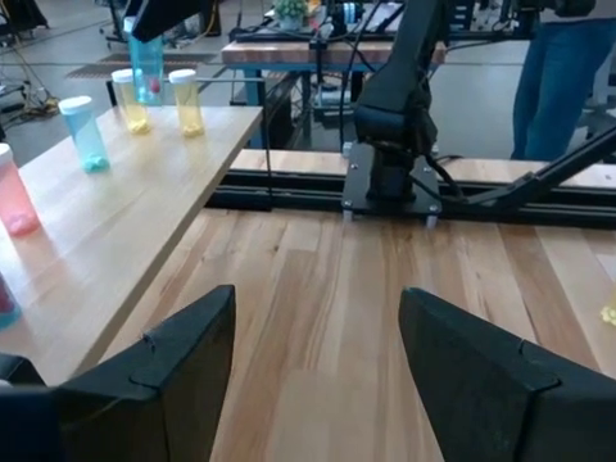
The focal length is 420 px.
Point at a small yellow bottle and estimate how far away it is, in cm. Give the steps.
Pixel: (184, 77)
Edges: (181, 69), (196, 135)
Apparent span = sqrt((196 - 181)^2 + (135 - 69)^2) = 68 px
True span: about 6.7 cm
Depth = focal length * true span / apparent span = 420 * 6.7 / 68 = 41.4 cm
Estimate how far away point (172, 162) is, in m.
0.384
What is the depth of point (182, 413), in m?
0.065
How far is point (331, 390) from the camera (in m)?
0.345
